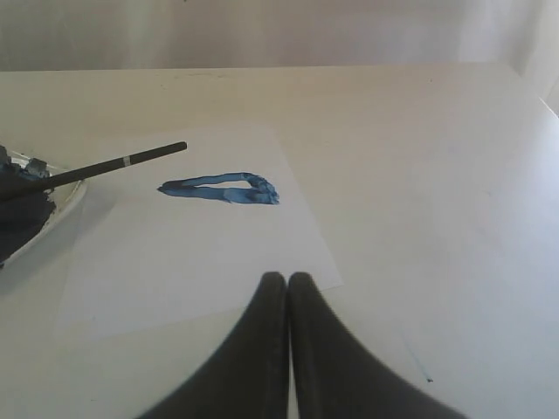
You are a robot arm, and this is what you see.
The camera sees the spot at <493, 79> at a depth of 62.9 centimeters.
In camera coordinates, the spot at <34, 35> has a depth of 84.4 centimeters.
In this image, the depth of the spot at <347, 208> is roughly 40.7 centimeters.
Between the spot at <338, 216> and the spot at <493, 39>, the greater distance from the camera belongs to the spot at <493, 39>.
